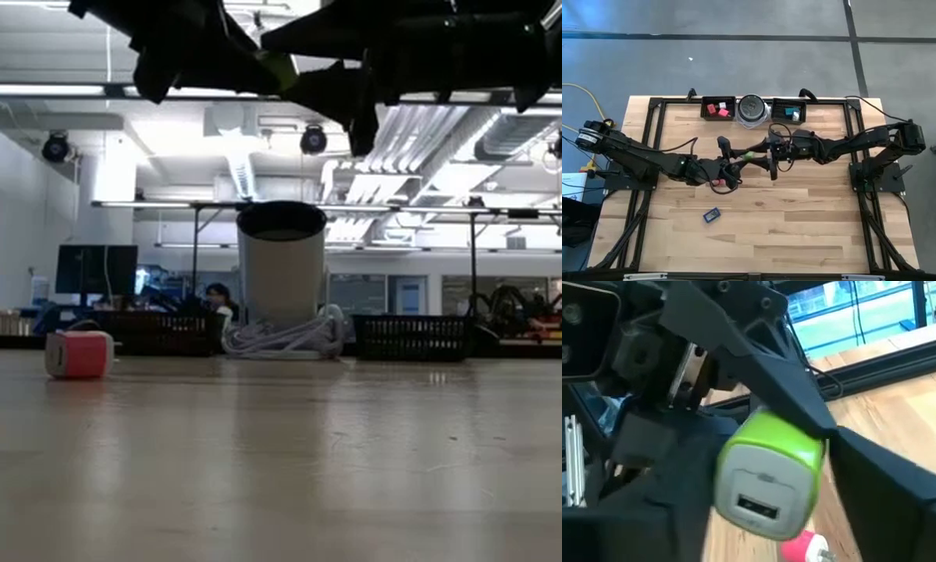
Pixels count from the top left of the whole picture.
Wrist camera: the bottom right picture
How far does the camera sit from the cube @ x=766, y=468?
8.7 cm
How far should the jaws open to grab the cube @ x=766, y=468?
2.9 cm
